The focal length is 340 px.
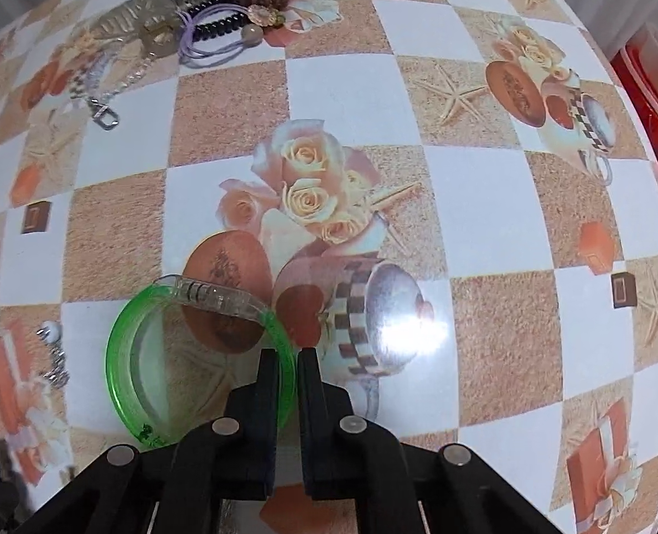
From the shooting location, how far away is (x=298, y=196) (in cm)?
15.0

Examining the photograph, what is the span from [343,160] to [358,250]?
44 mm

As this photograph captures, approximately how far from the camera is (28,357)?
0.423 ft

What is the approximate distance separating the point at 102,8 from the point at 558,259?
39.6cm

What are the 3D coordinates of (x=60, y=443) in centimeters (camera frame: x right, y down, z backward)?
(-13.9, 9.5, -12.0)

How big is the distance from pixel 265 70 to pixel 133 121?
0.081 metres

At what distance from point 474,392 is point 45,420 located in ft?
0.717

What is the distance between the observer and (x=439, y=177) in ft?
0.503

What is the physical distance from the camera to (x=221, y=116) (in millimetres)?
159

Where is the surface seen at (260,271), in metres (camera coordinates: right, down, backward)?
(-0.029, 0.002, -0.142)

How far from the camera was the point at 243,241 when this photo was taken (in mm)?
145

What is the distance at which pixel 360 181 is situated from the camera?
151 millimetres

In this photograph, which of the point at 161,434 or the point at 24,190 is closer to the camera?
the point at 161,434

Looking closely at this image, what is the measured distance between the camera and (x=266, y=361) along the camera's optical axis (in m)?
0.109

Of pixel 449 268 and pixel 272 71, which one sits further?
pixel 272 71

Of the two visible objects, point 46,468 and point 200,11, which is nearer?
point 46,468

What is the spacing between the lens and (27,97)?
0.549ft

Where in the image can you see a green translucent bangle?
(139, 340)
